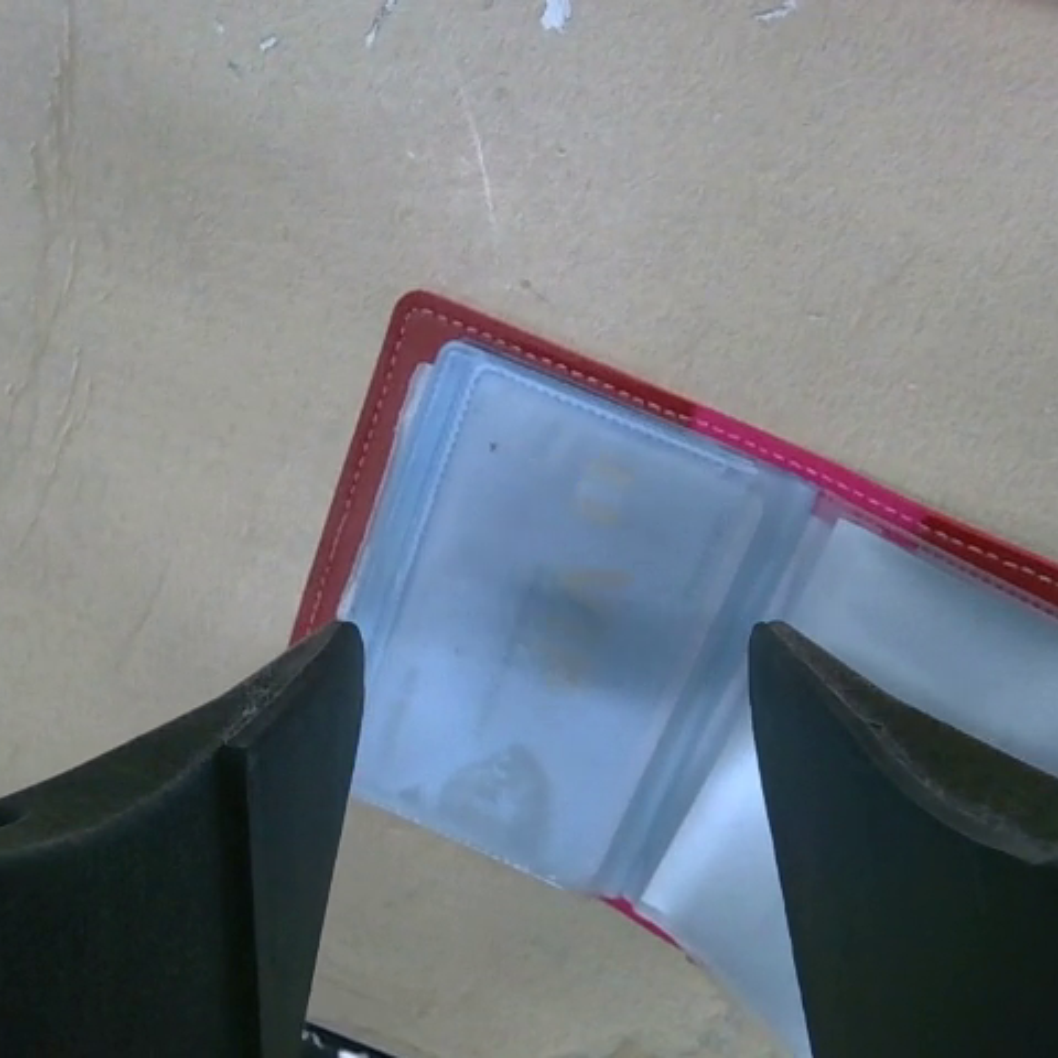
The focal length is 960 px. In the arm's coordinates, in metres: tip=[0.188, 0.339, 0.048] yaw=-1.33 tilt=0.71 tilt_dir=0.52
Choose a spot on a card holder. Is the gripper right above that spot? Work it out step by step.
Card holder: at (576, 527)
Where the gripper would land: (596, 588)
Error right in the picture ≈ -0.003 m
Error up in the picture ≈ 0.012 m
Picture right, in the arm's axes = (cos(yaw), sin(yaw)) = (cos(-1.33), sin(-1.33)) = (0.238, -0.971)
Picture up, in the arm's axes = (-sin(yaw), cos(yaw)) = (0.971, 0.238)
Move = error right * picture right + error up * picture up = -0.003 * (0.238, -0.971) + 0.012 * (0.971, 0.238) = (0.011, 0.006) m
New position = tip + move = (0.188, 0.339) + (0.011, 0.006) = (0.199, 0.345) m
Length of the move = sqrt(0.011^2 + 0.006^2) = 0.013 m
Lined up (within 0.02 m)? 0.013 < 0.02, so yes
